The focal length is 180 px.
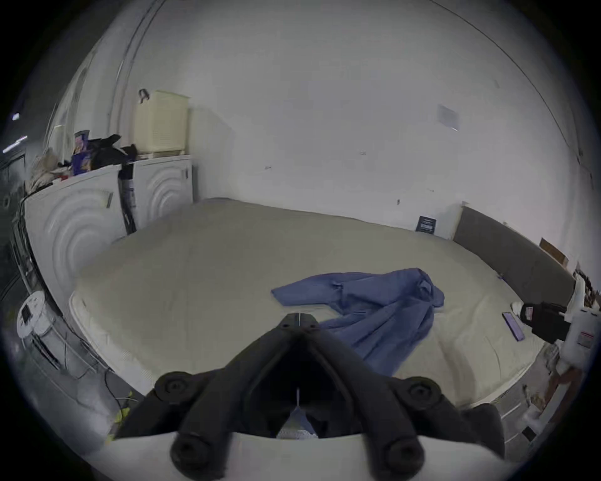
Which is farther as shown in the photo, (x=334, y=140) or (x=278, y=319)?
(x=334, y=140)

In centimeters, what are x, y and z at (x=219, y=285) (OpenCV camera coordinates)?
(-22.6, 12.3, 45.1)

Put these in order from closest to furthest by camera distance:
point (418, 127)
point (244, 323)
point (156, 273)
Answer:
1. point (244, 323)
2. point (156, 273)
3. point (418, 127)

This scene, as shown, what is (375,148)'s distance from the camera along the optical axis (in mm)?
1053

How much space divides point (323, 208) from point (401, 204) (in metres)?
0.60

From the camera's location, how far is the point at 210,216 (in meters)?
0.89

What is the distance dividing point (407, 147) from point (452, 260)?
2.705 ft

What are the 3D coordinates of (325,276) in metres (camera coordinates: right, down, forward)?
(0.073, 0.105, 0.516)

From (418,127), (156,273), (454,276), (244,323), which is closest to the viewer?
(244,323)

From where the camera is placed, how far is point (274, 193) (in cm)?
127.1

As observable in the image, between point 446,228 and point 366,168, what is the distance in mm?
881

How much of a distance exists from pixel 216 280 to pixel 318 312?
0.969 feet

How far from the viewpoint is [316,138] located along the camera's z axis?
3.542 ft

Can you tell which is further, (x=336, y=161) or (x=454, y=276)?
(x=336, y=161)

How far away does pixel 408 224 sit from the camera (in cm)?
123.1

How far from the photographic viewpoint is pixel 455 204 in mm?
1089

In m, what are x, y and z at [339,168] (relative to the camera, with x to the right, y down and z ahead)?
(0.264, -0.504, 1.144)

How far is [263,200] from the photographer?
1301mm

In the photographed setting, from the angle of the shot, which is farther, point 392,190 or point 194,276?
point 392,190

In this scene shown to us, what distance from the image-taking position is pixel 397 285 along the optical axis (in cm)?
44.9

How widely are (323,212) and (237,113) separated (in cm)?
100.8

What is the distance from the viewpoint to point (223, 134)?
112.1cm

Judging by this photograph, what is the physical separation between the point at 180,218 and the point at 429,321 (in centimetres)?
116.0
